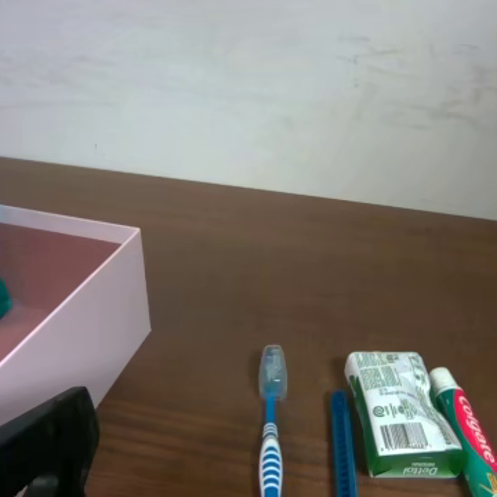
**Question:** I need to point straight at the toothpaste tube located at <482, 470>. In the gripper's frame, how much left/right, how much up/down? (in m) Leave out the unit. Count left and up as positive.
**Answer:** (-0.098, -0.151)

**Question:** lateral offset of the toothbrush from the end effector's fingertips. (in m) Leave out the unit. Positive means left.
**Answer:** +0.026

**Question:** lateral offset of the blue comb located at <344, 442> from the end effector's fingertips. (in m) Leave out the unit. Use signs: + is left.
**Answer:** -0.020

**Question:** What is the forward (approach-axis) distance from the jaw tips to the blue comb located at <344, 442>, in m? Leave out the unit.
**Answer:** 0.128

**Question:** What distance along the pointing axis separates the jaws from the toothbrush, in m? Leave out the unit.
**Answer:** 0.169

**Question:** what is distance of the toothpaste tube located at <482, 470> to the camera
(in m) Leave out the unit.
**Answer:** 0.255

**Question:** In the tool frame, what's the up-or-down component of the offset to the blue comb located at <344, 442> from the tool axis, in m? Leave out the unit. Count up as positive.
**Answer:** -0.151

